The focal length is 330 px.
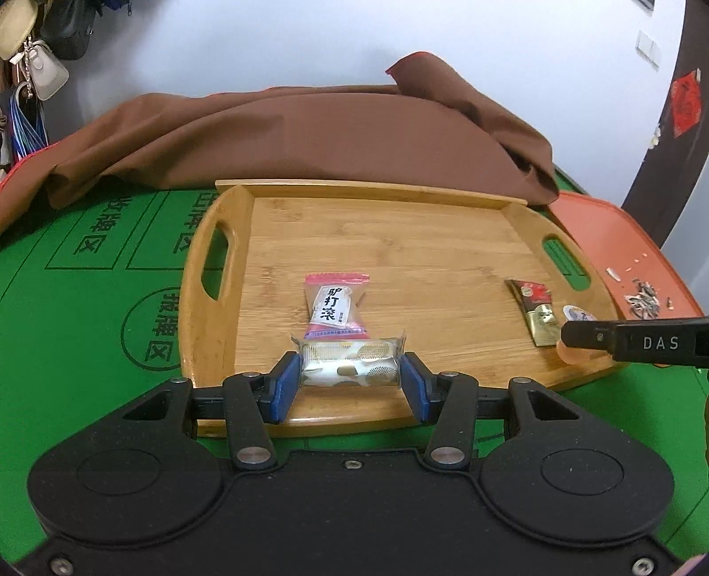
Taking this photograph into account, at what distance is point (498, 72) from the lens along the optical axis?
74.3cm

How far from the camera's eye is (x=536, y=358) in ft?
0.731

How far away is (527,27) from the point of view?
0.633 metres

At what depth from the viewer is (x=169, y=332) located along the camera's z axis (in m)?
0.210

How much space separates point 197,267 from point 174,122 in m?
0.221

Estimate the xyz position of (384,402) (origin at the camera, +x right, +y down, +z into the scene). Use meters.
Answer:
(0.017, 0.066, 0.170)

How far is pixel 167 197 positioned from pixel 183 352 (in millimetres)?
249

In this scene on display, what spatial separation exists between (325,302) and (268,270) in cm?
7.3

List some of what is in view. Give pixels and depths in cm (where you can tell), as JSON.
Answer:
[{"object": "wooden tray", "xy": [399, 231], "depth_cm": 31.5}, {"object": "clear-wrapped snack bar", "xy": [349, 364]}, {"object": "cup", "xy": [576, 317]}, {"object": "pink-ended candy packet", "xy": [335, 306], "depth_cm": 20.3}, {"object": "sachet", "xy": [536, 317], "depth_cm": 24.3}, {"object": "brown cloth", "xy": [310, 133], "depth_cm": 35.4}]

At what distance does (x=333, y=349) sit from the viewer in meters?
0.158

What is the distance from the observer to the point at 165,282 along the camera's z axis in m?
0.243

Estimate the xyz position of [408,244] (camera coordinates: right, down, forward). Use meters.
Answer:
(0.051, -0.032, 0.303)

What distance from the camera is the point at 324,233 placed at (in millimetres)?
297

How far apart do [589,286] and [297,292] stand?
0.285 m

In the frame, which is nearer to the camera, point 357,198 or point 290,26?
point 357,198

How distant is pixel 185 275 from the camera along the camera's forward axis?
0.194 meters

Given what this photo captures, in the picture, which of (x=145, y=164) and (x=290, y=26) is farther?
(x=290, y=26)

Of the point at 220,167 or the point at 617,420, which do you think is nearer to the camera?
the point at 617,420
